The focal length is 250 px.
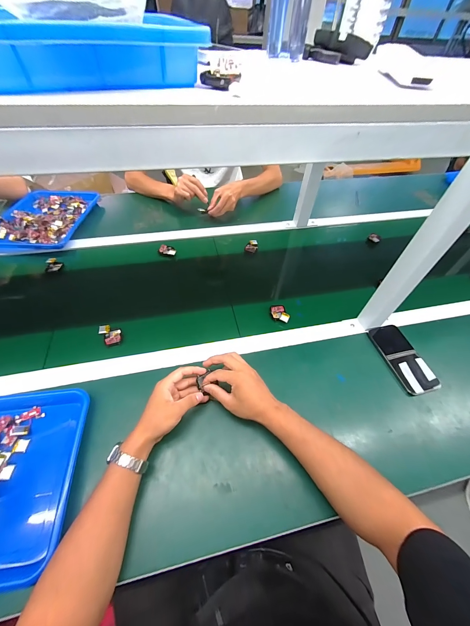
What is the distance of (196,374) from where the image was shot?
441 millimetres

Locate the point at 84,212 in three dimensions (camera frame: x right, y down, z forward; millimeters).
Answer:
(-481, -322, 793)

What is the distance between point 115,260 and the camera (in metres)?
0.732

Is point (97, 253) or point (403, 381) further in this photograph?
point (97, 253)

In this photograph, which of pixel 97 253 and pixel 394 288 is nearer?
pixel 394 288

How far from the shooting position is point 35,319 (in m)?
1.036

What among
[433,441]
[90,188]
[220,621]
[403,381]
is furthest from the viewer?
[90,188]

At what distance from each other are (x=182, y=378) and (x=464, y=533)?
1.217m

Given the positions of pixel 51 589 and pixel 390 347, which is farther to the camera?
pixel 390 347

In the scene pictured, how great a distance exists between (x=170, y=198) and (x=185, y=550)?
89.1cm

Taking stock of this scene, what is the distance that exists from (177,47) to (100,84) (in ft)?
0.272

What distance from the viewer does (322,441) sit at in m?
0.383

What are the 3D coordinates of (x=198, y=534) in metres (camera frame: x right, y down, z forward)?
(-0.053, 0.316, 0.353)

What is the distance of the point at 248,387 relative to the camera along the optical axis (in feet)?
1.341

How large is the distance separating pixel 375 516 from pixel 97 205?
3.557ft

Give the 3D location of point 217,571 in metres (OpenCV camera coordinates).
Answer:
(-0.030, 0.435, 0.417)

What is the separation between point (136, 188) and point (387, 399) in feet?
3.197

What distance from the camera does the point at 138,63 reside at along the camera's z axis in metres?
0.237

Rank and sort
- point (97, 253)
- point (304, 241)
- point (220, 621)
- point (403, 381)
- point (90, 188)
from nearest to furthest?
point (220, 621), point (403, 381), point (97, 253), point (304, 241), point (90, 188)

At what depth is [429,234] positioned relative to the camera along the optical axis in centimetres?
40.0

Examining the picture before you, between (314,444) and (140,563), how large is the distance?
11.16 inches

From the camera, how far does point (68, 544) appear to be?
30.5 centimetres

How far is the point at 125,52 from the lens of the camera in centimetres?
22.8
